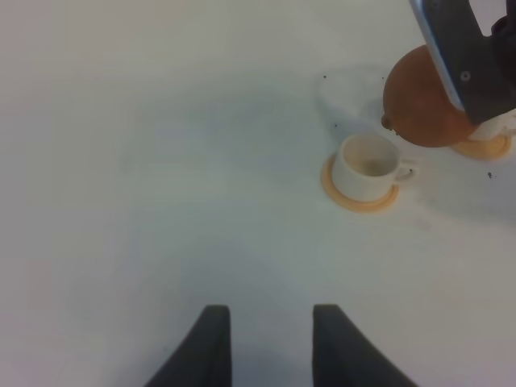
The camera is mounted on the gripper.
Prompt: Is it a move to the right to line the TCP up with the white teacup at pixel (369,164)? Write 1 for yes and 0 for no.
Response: 1

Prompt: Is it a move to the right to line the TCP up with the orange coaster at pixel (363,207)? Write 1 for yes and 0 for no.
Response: 1

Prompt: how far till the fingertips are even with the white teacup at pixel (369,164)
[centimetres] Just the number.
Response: 33.5

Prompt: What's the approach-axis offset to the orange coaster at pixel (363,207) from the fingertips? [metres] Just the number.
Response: 0.311

